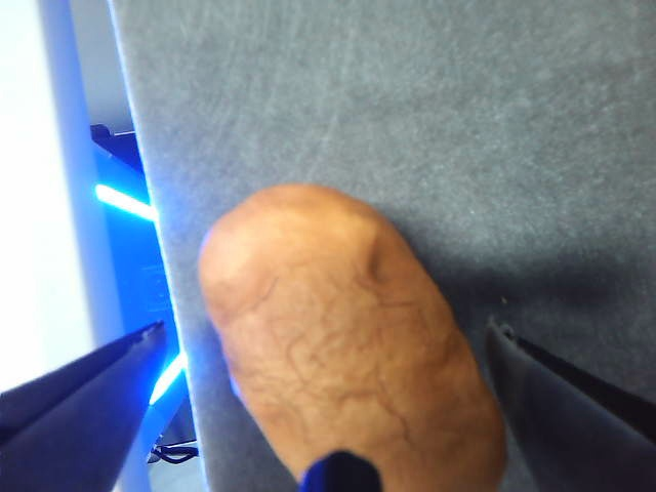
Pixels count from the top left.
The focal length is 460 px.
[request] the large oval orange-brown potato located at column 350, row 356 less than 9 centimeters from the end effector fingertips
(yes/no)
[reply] yes
